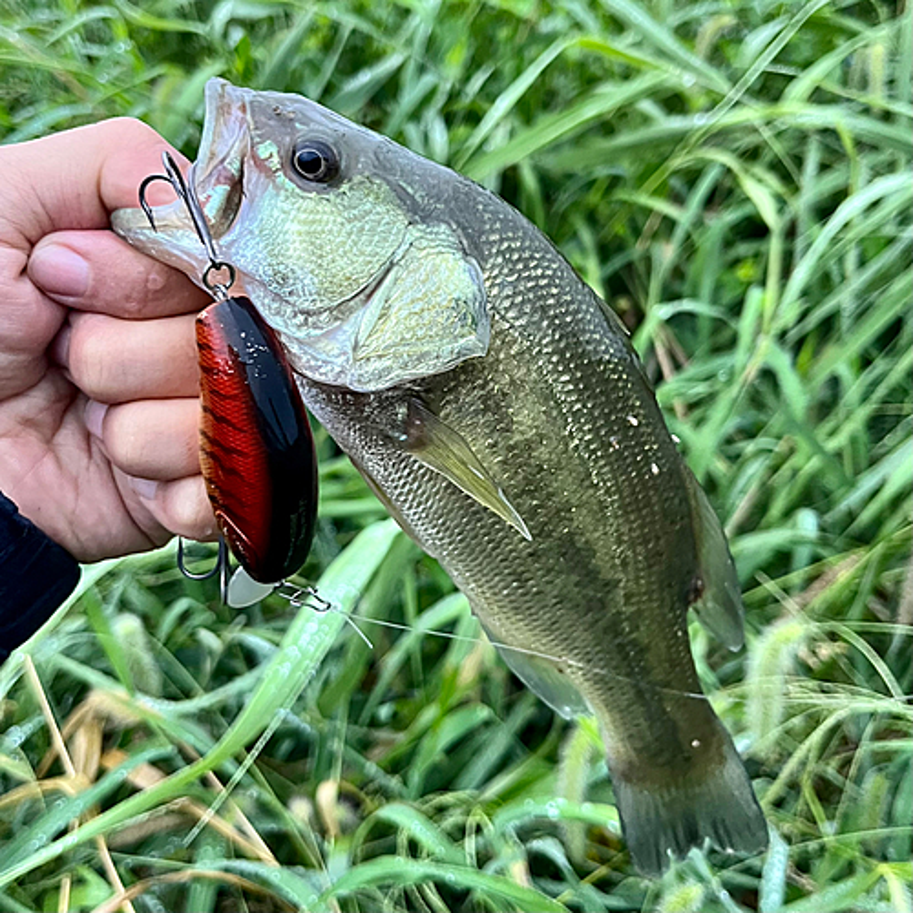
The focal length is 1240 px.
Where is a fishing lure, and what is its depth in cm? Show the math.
Pixel: (245, 428)
Opposite edges: (168, 154), (274, 585)
Size in pixels = sqrt((274 - 168)**2 + (585 - 154)**2) = 444 px
Actual size ~ 9.5 cm
Distance from the camera = focal length * actual size / size in pixels = 1240 * 9.5 / 444 = 26.5 cm
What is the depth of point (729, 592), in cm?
33.5
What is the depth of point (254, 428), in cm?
26.2
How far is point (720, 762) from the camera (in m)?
0.350
